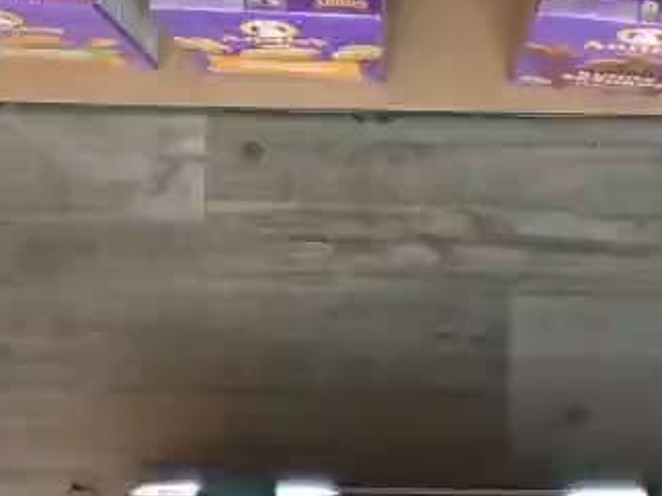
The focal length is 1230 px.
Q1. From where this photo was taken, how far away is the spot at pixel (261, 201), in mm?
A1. Around 1007 mm

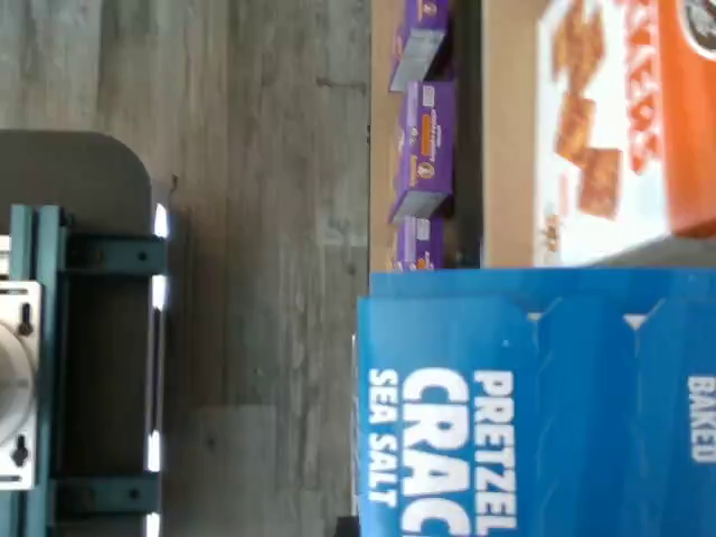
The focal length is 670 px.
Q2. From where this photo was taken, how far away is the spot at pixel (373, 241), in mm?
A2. Around 1012 mm

